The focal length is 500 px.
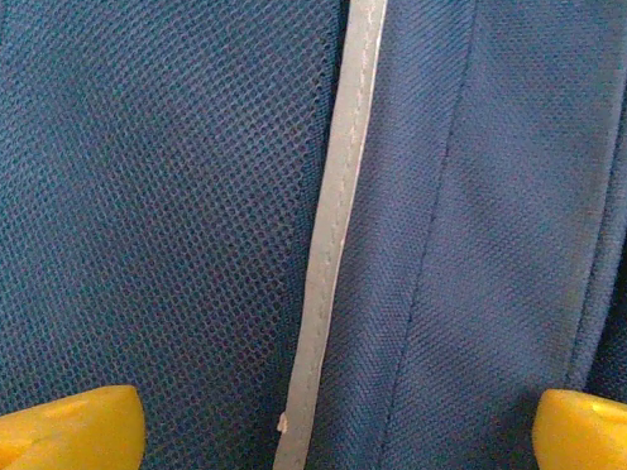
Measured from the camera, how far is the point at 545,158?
0.097m

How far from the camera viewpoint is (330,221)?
9.9 cm

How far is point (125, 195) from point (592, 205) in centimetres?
9.9

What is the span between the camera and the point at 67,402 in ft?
0.278

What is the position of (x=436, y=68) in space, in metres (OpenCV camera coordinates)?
(0.024, -0.033, 0.098)

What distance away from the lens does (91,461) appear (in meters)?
0.076

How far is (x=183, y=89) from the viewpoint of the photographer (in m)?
0.110

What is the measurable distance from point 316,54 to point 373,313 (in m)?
0.053

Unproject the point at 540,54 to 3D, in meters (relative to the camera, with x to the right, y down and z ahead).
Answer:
(0.046, -0.037, 0.100)

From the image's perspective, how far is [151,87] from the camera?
113 millimetres

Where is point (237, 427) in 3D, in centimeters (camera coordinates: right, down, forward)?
(-1.6, 3.9, 10.3)

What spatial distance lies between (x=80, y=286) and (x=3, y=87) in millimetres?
57

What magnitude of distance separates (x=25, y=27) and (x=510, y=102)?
119 mm

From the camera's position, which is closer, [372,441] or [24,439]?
[24,439]

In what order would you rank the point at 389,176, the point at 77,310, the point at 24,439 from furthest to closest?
the point at 77,310
the point at 389,176
the point at 24,439

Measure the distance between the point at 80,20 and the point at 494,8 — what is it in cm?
9.5

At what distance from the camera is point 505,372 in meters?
0.095

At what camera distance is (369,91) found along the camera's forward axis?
0.096 meters

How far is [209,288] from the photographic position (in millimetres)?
106

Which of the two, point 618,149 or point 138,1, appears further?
point 138,1

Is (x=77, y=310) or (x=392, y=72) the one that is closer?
(x=392, y=72)

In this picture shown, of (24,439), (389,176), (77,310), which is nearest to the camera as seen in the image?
(24,439)

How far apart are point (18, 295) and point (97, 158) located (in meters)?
0.039
